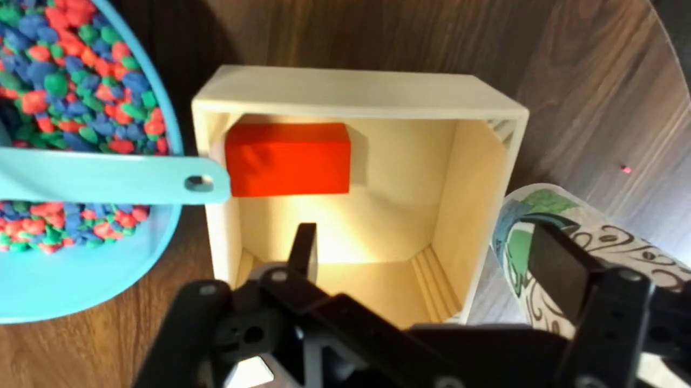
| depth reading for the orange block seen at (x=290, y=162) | 187 mm |
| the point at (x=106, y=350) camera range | 290 mm |
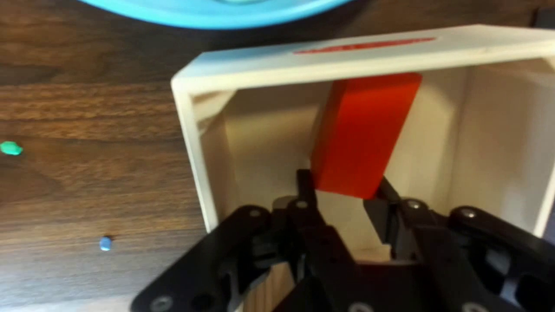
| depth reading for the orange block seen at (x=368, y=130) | 134 mm |
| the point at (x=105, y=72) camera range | 150 mm |
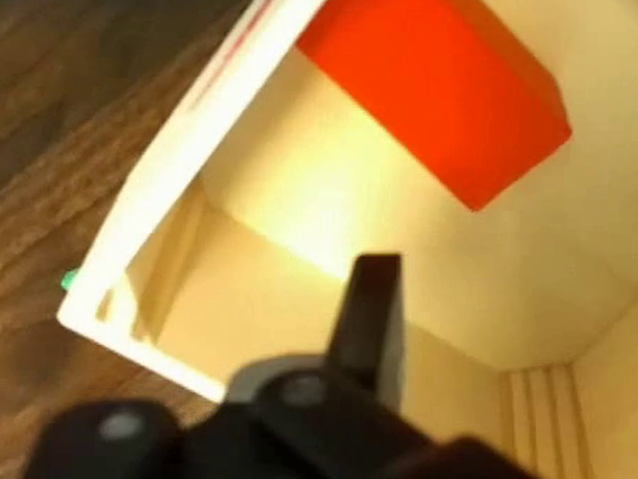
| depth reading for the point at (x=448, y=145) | 223 mm |
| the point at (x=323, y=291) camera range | 268 mm |
